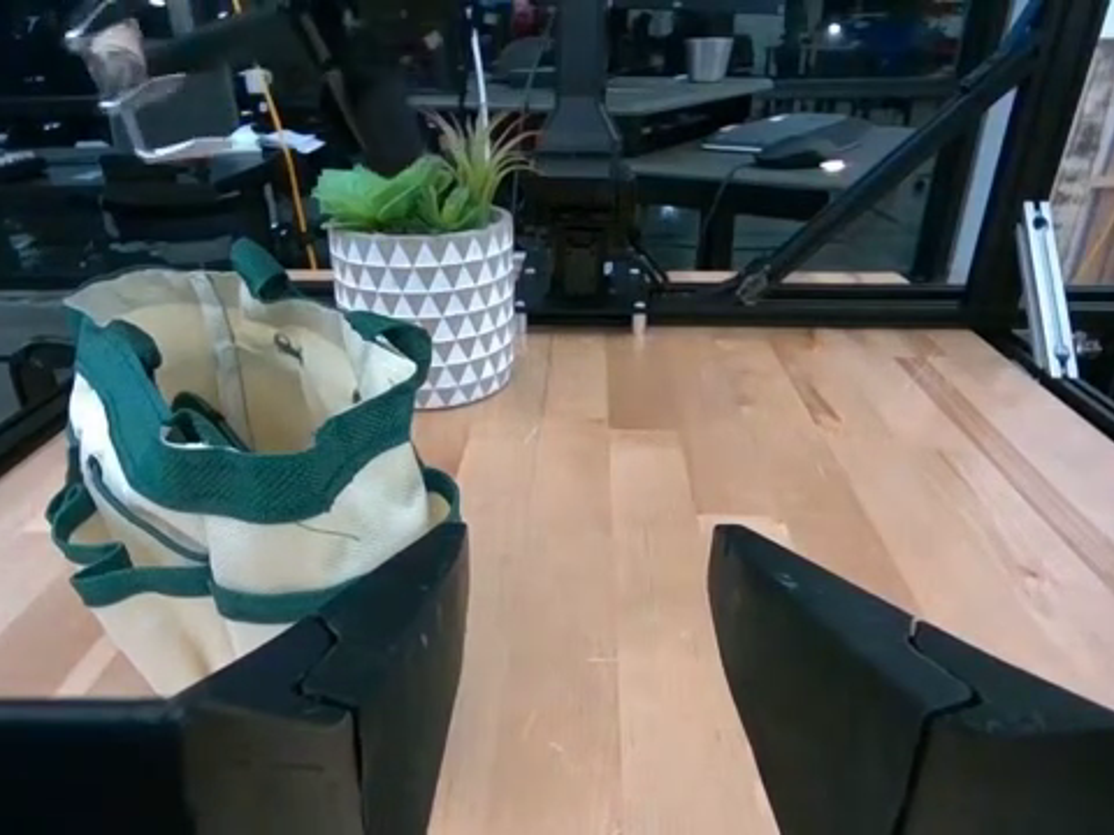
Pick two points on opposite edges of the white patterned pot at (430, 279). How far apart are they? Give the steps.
Actual size: about 12.3 cm
Edge pixels: (421, 237), (443, 408)
Size in pixels = sqrt((443 - 421)^2 + (408 - 237)^2) = 172 px
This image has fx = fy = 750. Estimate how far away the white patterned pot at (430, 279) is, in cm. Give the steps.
Distance from the camera = focal length * actual size / size in pixels = 750 * 12.3 / 172 = 53.6 cm
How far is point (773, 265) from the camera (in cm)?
71.9
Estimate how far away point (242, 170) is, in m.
2.116
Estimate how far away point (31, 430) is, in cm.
51.4
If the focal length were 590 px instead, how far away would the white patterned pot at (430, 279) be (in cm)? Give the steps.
Distance from the camera = focal length * actual size / size in pixels = 590 * 12.3 / 172 = 42.2 cm
